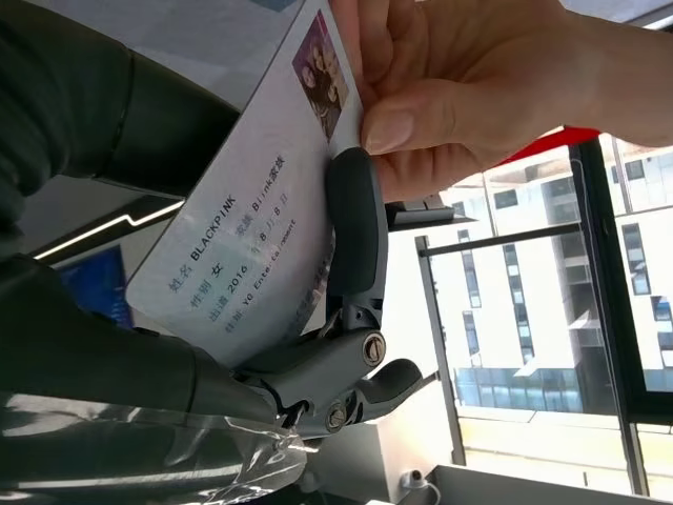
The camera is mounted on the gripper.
Which is the more faraway one, the point at (613, 204) or the point at (425, 225)?
Answer: the point at (613, 204)
Compare the depth of the point at (247, 74) and the point at (562, 350). Which is farther?
Answer: the point at (562, 350)
Any idea how far the point at (562, 350) is from the point at (613, 204)?
Answer: 115 cm
So how far away from us is the point at (593, 240) in this picture?
Answer: 316 cm
What distance is the point at (636, 205) from the camera at?
Answer: 309 cm
Let me know the depth of the point at (625, 346).
Answer: 311 cm
how far is the point at (636, 205) from the point at (625, 346) in real life
Answer: 98 cm
Measure the straight-line distance from the point at (247, 74) to the point at (425, 225).
Answer: 180 cm
